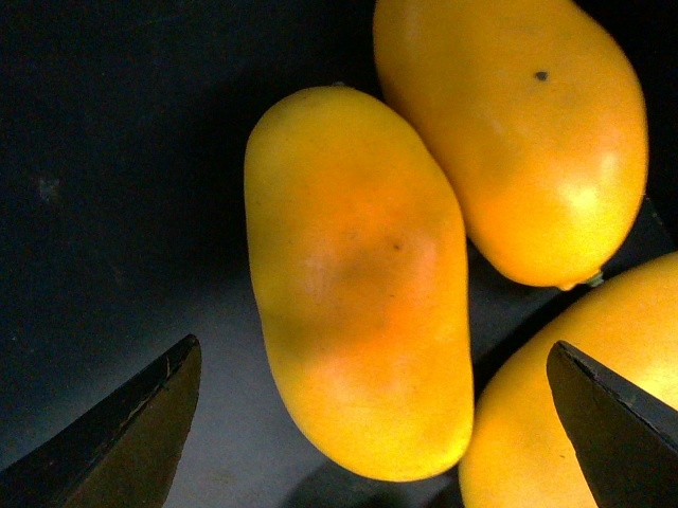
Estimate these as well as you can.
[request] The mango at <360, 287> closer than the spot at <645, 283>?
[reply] yes
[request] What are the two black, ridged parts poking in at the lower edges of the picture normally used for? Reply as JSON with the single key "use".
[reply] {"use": "gripping and holding objects"}
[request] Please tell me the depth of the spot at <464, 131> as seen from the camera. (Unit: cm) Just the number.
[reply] 11.5
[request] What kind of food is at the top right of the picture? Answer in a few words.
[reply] A yellow-orange fruit, likely a mango
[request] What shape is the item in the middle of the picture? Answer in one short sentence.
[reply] It is a long, rounded oval.
